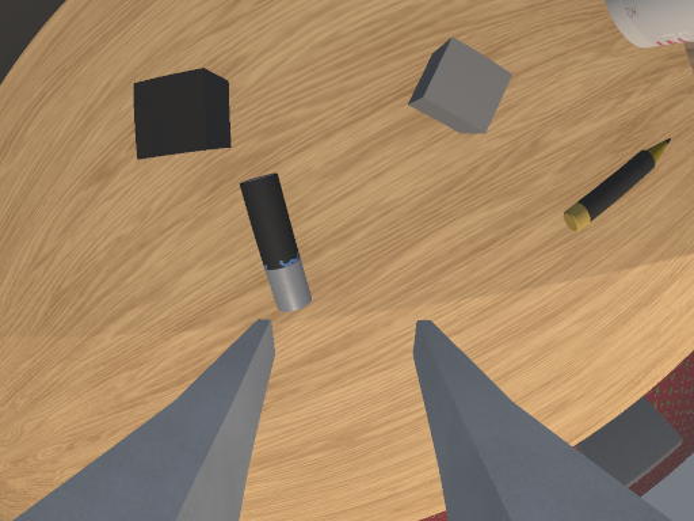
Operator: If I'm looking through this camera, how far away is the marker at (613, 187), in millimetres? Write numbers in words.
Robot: One hundred fifty-one millimetres
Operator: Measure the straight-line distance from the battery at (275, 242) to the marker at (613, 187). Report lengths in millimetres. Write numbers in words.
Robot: One hundred eighty-seven millimetres
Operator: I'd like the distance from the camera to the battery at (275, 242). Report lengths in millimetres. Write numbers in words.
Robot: One hundred fifty millimetres
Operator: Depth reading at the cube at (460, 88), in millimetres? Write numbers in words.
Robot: One hundred nineteen millimetres
